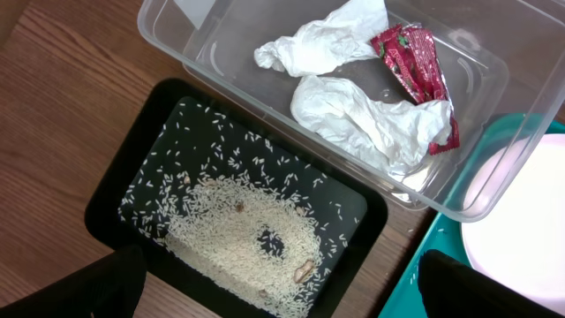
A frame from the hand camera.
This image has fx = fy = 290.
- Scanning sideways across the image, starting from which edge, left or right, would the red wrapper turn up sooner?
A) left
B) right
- B)
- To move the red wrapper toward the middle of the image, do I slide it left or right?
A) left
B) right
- A)
